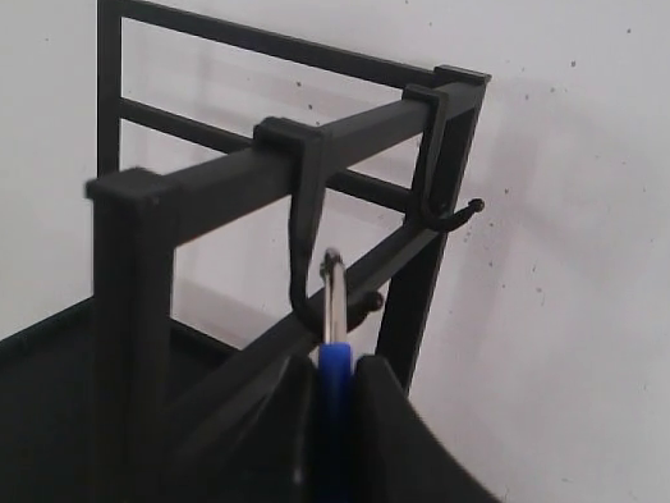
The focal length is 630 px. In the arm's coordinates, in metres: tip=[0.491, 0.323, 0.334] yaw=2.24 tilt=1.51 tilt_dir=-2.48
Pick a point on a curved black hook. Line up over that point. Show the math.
Curved black hook: at (303, 247)
Spot straight below the gripper: (335, 401)
Offset right in the picture: about -0.009 m
Offset up in the picture: about 0.040 m
Picture right, in the arm's axes = (cos(yaw), sin(yaw)) = (cos(2.24), sin(2.24)) = (-0.620, 0.784)
Picture up, in the arm's axes = (-sin(yaw), cos(yaw)) = (-0.784, -0.620)
Move = offset right * picture right + offset up * picture up = -0.009 * (-0.620, 0.784) + 0.040 * (-0.784, -0.620) = (-0.026, -0.032) m
Target = tip + move = (0.491, 0.323) + (-0.026, -0.032) = (0.465, 0.291) m
Length of the move = sqrt((-0.026)^2 + (-0.032)^2) = 0.041 m
Lined up to begin with (within 0.02 m)? 0.041 >= 0.02, so no
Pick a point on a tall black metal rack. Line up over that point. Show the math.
Tall black metal rack: at (131, 338)
Spot straight below the gripper: (335, 401)
Offset right in the picture: about -0.036 m
Offset up in the picture: about -0.006 m (measured in the arm's xy plane; from this camera angle, the point appears above the landing spot)
Picture right, in the arm's axes = (cos(yaw), sin(yaw)) = (cos(2.24), sin(2.24)) = (-0.620, 0.784)
Picture up, in the arm's axes = (-sin(yaw), cos(yaw)) = (-0.784, -0.620)
Move = offset right * picture right + offset up * picture up = -0.036 * (-0.620, 0.784) + (-0.006) * (-0.784, -0.620) = (0.027, -0.025) m
Target = tip + move = (0.491, 0.323) + (0.027, -0.025) = (0.518, 0.298) m
Length of the move = sqrt(0.027^2 + (-0.025)^2) = 0.037 m
Lined up to begin with (within 0.02 m)? 0.037 >= 0.02, so no
